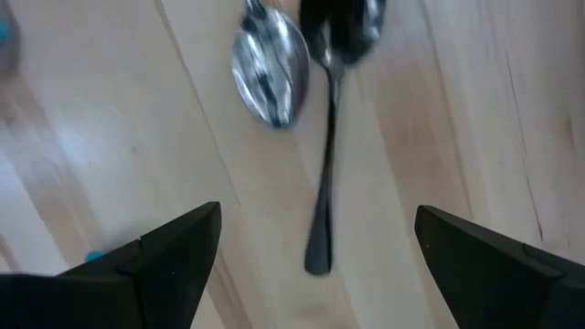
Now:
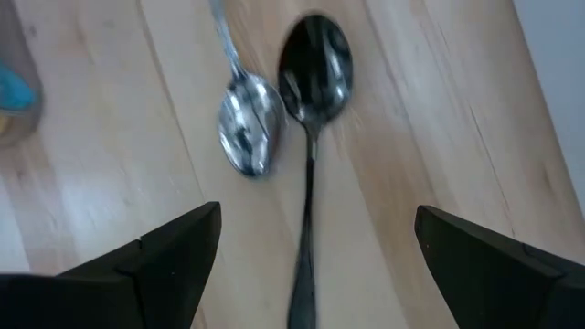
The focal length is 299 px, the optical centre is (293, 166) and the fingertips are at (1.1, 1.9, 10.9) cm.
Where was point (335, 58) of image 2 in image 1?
out of view
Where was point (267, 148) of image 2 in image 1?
[291, 98]
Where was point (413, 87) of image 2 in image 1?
[448, 27]
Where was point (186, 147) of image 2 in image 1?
[197, 92]
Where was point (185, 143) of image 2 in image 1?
[194, 87]
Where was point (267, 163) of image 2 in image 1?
[292, 114]
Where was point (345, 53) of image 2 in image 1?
out of view
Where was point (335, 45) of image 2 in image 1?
out of view
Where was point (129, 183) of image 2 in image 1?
[133, 129]
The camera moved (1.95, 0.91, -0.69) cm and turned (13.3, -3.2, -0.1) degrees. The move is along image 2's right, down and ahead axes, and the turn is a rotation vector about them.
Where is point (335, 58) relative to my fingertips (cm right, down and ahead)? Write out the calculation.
In image 1: out of view, so can't triangulate
Depth by eye: about 14.2 cm
Right of the camera = (x - centre x) * depth / focal length = (335 - 293) * 14.2 / 299 = 2.0 cm
Down from the camera = (y - centre y) * depth / focal length = (58 - 166) * 14.2 / 299 = -5.1 cm
From the fingertips = (right, down, depth) - fingertips = (2.0, -5.1, 14.2) - (1.1, 1.9, 10.9) = (0.9, -7.0, 3.3) cm
Between the fingers? no
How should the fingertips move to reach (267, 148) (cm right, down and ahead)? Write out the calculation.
In image 1: (291, 98)
Lens distortion: small
Corrected for the turn = (291, 98) rotated by (-13.3, 3.2, 0.1) degrees = (308, 169)
Shift in x = 308 - 267 = 41 px
Pixels from centre = 308 - 293 = 15 px
Depth = (focal length * move right - pixels from centre * move ahead) / shift = (299 * 1.95 - 15 * (-0.69)) / 41 = (583.05 - (-10.35)) / 41 = 593.4 / 41 = 14.5 cm
Right of the camera = (x - centre x) * depth / focal length = (267 - 293) * 14.5 / 299 = -1.3 cm
Down from the camera = (y - centre y) * depth / focal length = (148 - 166) * 14.5 / 299 = -0.9 cm
From the fingertips = (right, down, depth) - fingertips = (-1.3, -0.9, 14.5) - (1.1, 1.9, 10.9) = (-2.4, -2.8, 3.6) cm
Between the fingers? no
